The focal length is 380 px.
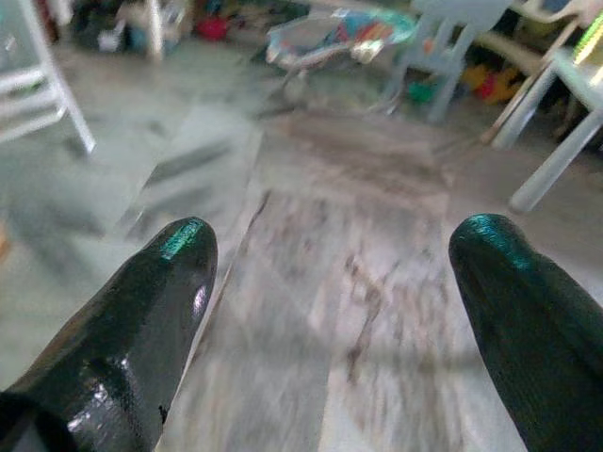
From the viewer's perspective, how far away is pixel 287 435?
0.777 m

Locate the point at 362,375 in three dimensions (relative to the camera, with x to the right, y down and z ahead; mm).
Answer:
(140, 357, 885)

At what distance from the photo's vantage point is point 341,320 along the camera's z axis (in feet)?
3.188

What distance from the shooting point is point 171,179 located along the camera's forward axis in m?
1.214

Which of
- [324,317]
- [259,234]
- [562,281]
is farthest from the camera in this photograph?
[259,234]

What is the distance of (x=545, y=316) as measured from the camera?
66mm

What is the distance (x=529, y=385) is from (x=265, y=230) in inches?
42.38

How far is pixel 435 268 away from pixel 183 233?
1.151 m

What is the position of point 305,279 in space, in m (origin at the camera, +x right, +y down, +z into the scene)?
(0.010, 0.156, 1.041)

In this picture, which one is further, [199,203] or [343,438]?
[199,203]

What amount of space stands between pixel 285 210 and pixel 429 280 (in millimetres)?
480

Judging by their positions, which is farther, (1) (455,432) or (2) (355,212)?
(2) (355,212)

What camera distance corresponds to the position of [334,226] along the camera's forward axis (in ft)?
3.919

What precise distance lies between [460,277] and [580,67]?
166.0cm

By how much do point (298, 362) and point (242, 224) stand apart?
1.442 ft

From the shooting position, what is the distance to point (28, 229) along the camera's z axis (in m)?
0.989

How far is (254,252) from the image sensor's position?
3.515 feet

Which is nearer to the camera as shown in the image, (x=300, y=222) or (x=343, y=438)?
(x=343, y=438)

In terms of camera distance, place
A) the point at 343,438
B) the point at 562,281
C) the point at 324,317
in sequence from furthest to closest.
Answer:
the point at 324,317 > the point at 343,438 > the point at 562,281

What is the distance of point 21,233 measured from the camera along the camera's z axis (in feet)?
3.203

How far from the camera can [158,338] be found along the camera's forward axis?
0.220 feet

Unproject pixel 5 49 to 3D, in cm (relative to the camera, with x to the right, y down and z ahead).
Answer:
(-71.0, -41.4, 91.1)

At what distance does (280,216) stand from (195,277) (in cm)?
110.4
